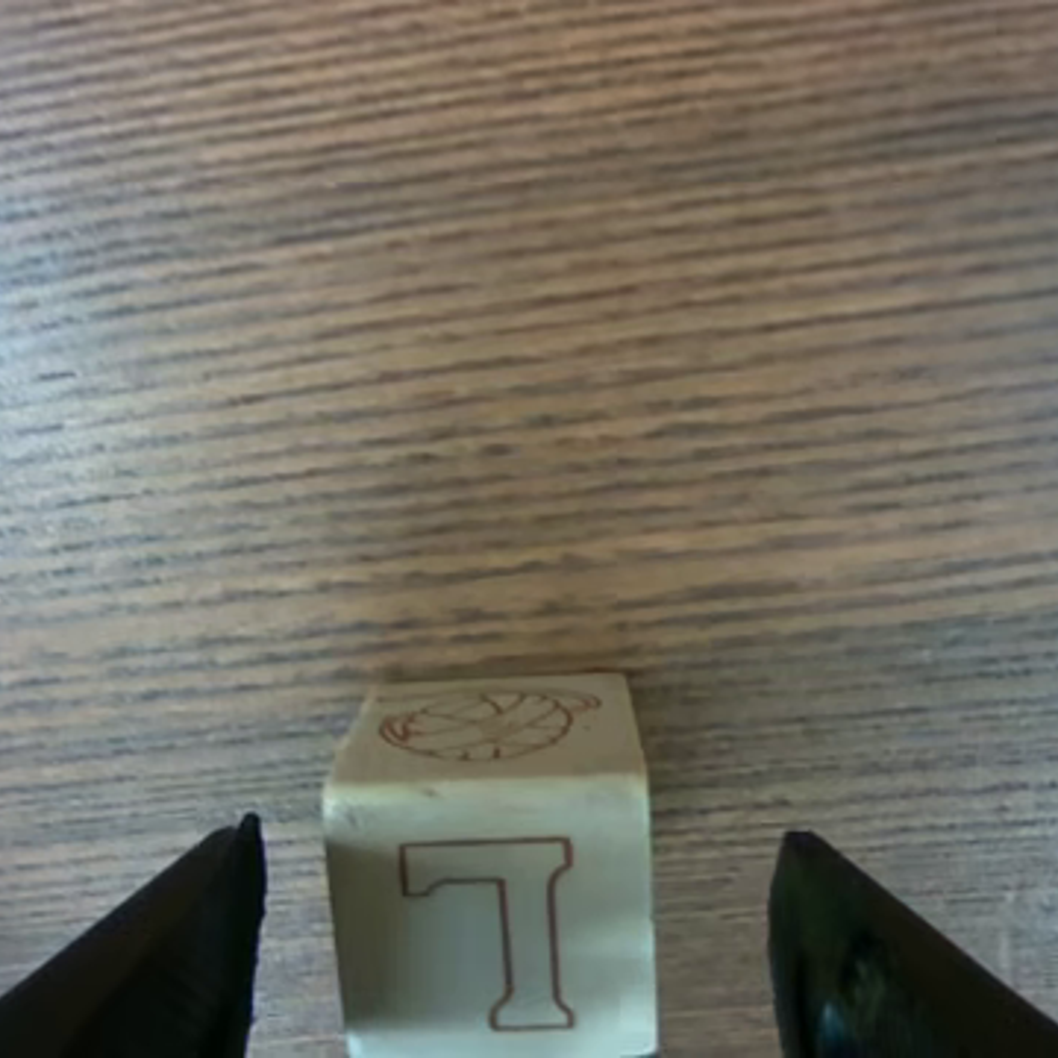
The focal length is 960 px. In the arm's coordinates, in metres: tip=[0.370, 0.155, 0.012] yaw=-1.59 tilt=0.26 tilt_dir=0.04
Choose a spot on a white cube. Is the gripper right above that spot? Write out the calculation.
White cube: at (489, 789)
Going straight down, the gripper lands at: (515, 876)
Gap right in the image ~ -0.002 m
Gap up in the image ~ 0.013 m
Image right, in the arm's axes = (cos(yaw), sin(yaw)) = (cos(-1.59), sin(-1.59)) = (-0.019, -1.000)
Image up, in the arm's axes = (-sin(yaw), cos(yaw)) = (1.000, -0.019)
Move = gap right * image right + gap up * image up = -0.002 * (-0.019, -1.000) + 0.013 * (1.000, -0.019) = (0.013, 0.002) m
New position = tip + move = (0.370, 0.155) + (0.013, 0.002) = (0.383, 0.157) m
Length of the move = sqrt(0.013**2 + 0.002**2) = 0.013 m
Lined up (within 0.02 m)? 0.013 < 0.02, so yes
